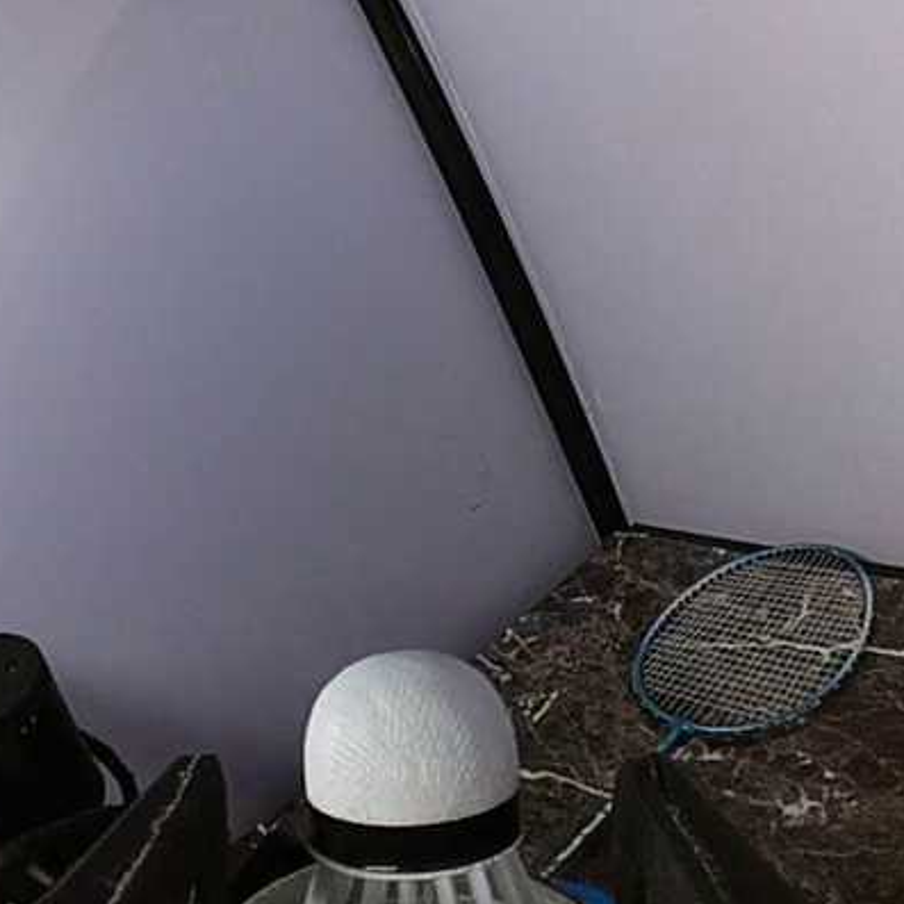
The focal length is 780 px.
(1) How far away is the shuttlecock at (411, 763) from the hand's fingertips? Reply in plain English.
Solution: The gap from the gripper tips to the shuttlecock at (411, 763) is around 1.9 cm.
